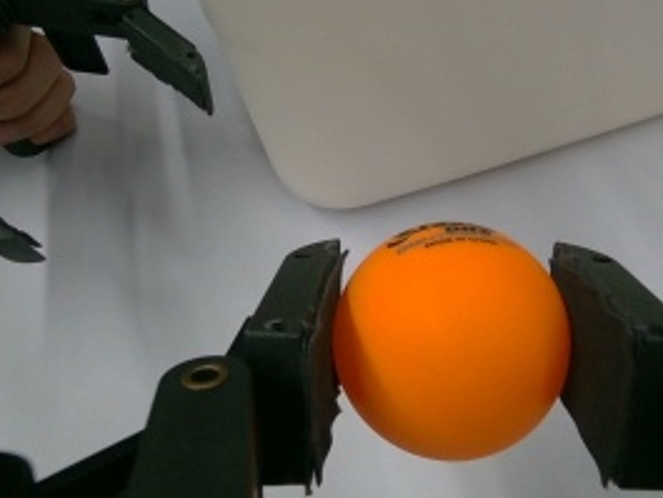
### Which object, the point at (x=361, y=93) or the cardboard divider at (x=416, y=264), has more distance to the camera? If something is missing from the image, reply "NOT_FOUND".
NOT_FOUND

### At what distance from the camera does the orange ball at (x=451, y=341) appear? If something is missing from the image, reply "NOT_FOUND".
6.3 cm

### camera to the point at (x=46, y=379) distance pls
23.5 cm

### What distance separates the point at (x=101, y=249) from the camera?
26.4 cm

